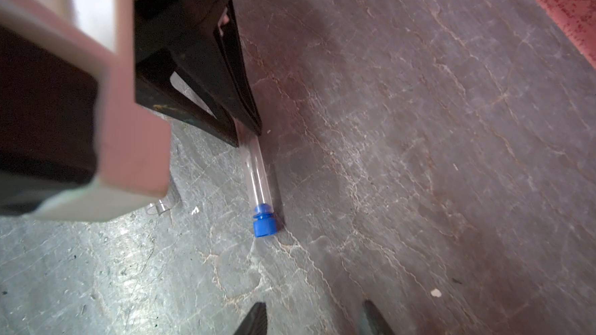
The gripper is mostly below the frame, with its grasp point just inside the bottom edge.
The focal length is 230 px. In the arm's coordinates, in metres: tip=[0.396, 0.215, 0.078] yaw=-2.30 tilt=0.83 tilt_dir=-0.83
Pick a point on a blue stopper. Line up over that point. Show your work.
Blue stopper: at (265, 227)
Spot straight below the gripper: (301, 305)
Offset right in the picture ≈ -0.026 m
Offset up in the picture ≈ 0.048 m
Picture right, in the arm's axes = (cos(yaw), sin(yaw)) = (cos(-2.30), sin(-2.30)) = (-0.666, -0.746)
Picture up, in the arm's axes = (-sin(yaw), cos(yaw)) = (0.746, -0.666)
Move = offset right × picture right + offset up × picture up = -0.026 × (-0.666, -0.746) + 0.048 × (0.746, -0.666) = (0.053, -0.013) m
Goal = tip + move = (0.396, 0.215) + (0.053, -0.013) = (0.449, 0.202) m
Distance to move = √(0.053² + (-0.013)²) = 0.055 m
Lined up to begin with (within 0.02 m)? 0.055 ≥ 0.02, so no
